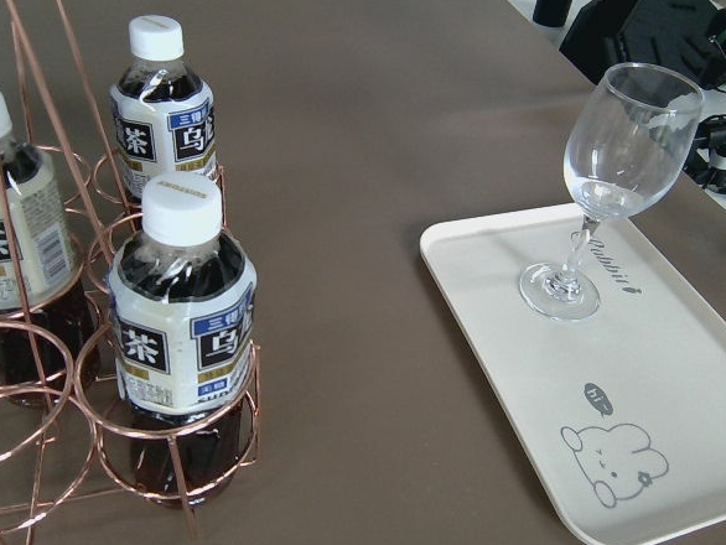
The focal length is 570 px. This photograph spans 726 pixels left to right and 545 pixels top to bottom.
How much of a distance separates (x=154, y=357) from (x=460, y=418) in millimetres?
238

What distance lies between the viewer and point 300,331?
1.492 ft

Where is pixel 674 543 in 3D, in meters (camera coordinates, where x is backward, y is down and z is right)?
(-0.358, 0.169, 0.195)

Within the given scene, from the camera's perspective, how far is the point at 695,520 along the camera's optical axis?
1.204 ft

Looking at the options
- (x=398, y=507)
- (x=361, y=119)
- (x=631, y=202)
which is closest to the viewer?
(x=398, y=507)

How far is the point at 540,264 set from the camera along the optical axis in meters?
0.527

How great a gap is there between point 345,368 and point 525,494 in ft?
0.498

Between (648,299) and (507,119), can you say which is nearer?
(648,299)

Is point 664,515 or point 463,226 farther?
point 463,226

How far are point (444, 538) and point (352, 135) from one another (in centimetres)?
45.2

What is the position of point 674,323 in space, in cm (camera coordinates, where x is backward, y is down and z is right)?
(-48.8, 4.4, 26.5)

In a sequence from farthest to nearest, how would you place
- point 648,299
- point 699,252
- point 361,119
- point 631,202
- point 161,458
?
1. point 361,119
2. point 699,252
3. point 648,299
4. point 631,202
5. point 161,458

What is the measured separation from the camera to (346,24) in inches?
34.71

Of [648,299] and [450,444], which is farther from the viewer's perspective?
[648,299]

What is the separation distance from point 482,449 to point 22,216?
31.2 cm

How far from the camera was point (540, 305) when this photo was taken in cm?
49.1

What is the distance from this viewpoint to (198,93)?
361mm

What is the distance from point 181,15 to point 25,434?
691mm

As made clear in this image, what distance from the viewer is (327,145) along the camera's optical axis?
64.4 centimetres

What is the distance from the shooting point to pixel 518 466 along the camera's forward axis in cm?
38.7

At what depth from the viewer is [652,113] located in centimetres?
35.3

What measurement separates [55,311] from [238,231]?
22.3cm

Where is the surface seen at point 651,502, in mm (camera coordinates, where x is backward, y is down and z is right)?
(-375, 150, 188)
